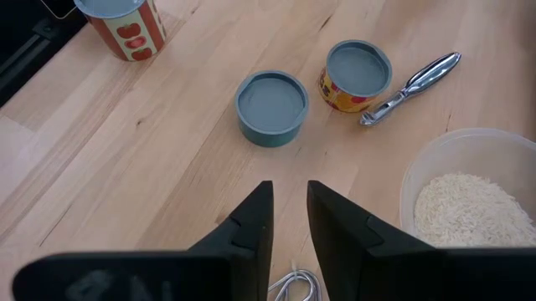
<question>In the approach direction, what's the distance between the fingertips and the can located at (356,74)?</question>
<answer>171 mm</answer>
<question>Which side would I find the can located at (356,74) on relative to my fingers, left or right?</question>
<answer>right</answer>
